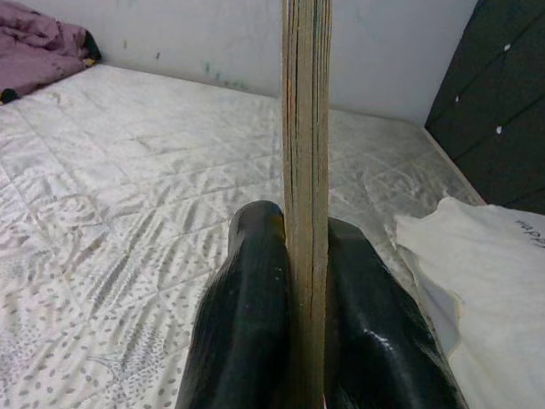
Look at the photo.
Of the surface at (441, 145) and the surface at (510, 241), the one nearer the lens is the surface at (510, 241).
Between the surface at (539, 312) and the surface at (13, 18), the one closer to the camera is the surface at (539, 312).
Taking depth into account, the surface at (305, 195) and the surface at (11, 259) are 61.8 cm apart.
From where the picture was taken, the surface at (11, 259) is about 53.5 cm away.
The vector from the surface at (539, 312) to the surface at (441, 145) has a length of 89.9 cm.
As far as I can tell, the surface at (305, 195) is 6.8 cm from the camera.
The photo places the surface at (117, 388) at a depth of 41.2 cm.
